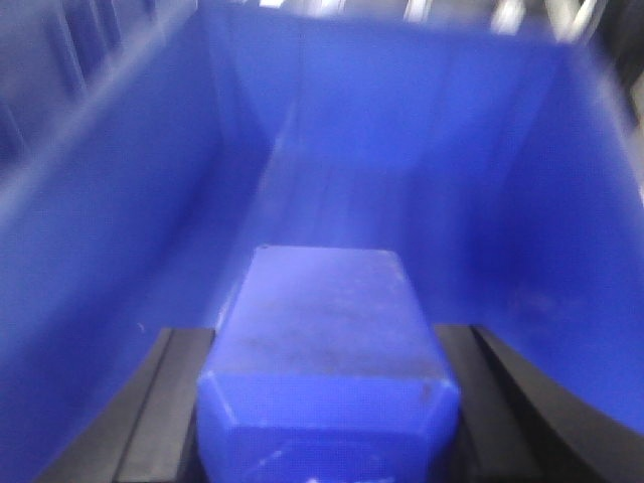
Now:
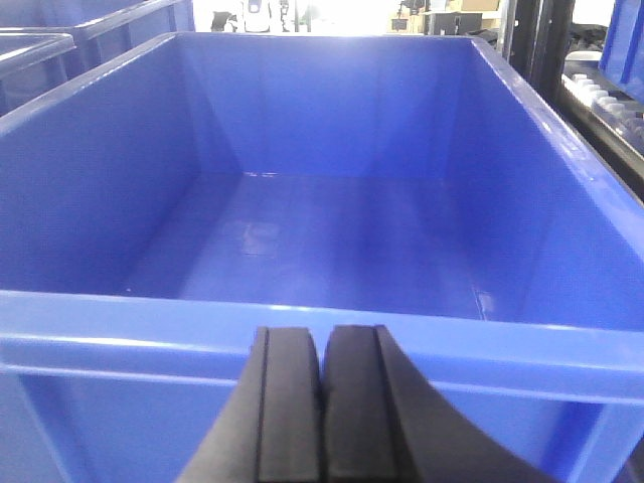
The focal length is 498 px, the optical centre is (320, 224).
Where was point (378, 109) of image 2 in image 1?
[439, 104]
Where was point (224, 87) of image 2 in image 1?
[257, 59]
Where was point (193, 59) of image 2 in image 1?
[221, 24]
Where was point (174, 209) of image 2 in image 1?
[194, 204]
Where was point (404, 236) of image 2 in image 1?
[445, 275]
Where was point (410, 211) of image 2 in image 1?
[455, 235]
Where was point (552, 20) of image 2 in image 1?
out of view
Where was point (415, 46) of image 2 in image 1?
[498, 40]
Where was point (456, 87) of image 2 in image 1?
[539, 92]
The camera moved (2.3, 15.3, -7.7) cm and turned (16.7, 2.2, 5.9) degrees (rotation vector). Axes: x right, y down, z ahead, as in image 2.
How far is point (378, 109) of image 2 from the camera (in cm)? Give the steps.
In image 1: (439, 104)
Lens distortion: small
Without the rotation = (439, 104) rotated by (-16.7, -2.2, -5.9) degrees = (411, 241)
Disparity in y = 241 − 109 = 132 px
Pixels from centre = 241 − 224 = 17 px
Depth = (focal length × move down − pixels from centre × move ahead) / disparity = (498 × 15.3 − 17 × (-7.7)) / 132 = (7619.4 − (-130.9)) / 132 = 7750.3 / 132 = 58.7 cm
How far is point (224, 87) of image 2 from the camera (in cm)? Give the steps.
In image 1: (257, 59)
Lens distortion: small
Without the rotation = (257, 59) rotated by (-16.7, -2.2, -5.9) degrees = (232, 217)
Disparity in y = 217 − 87 = 130 px
Pixels from centre = 217 − 224 = -7 px
Depth = (focal length × move down − pixels from centre × move ahead) / disparity = (498 × 15.3 − (-7) × (-7.7)) / 130 = (7619.4 − 53.9) / 130 = 7565.5 / 130 = 58.2 cm
